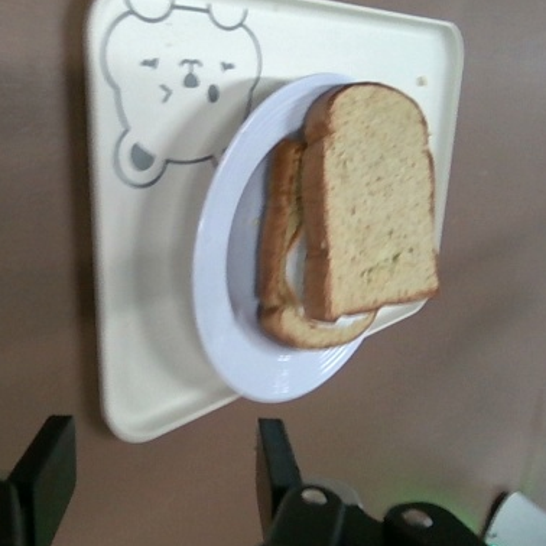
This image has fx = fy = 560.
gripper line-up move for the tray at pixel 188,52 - 0cm right / 16cm up
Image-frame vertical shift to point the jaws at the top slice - up
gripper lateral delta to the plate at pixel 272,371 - 6cm right
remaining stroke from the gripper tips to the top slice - 19cm
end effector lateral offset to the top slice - 11cm right
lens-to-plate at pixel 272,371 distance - 38cm
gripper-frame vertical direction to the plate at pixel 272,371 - down
